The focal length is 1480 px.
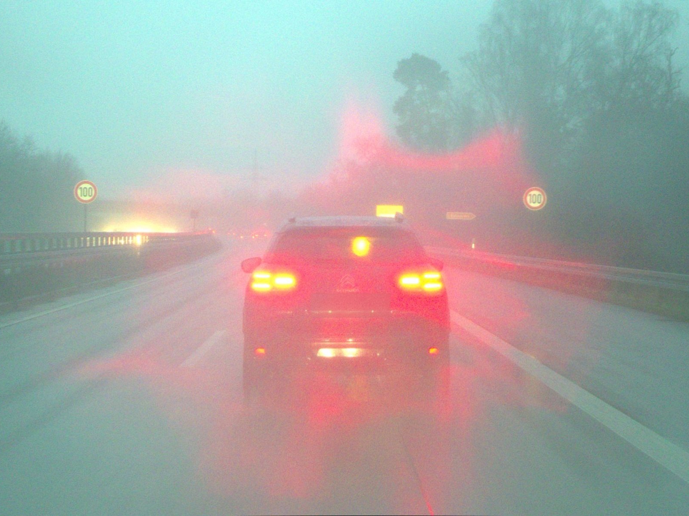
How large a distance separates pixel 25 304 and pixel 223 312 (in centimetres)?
3689

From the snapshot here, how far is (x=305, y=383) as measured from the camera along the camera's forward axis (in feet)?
37.8

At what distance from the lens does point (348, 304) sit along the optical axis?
37.7ft

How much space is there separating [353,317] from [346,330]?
0.39ft

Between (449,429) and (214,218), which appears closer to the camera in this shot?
(449,429)

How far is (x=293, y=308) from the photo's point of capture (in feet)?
38.2

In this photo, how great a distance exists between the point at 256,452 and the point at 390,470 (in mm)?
1054

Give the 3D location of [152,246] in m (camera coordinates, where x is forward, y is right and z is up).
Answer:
(47.82, -6.22, 0.38)

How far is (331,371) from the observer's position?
11.4m

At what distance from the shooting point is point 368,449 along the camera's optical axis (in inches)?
451

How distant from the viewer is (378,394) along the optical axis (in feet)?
37.7

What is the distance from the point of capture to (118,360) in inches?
1881

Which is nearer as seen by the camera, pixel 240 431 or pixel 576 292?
pixel 240 431

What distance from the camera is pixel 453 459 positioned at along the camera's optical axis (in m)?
11.4

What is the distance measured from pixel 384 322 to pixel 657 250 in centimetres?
3714

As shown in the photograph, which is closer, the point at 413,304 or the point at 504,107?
the point at 413,304

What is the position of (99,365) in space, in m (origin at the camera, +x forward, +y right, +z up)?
(47.64, -7.90, -3.45)

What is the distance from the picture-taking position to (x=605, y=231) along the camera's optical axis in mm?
47558

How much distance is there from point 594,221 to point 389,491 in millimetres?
37112

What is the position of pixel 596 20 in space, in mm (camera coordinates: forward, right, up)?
(47036, 8060, 7553)

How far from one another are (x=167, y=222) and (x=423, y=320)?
3697 centimetres
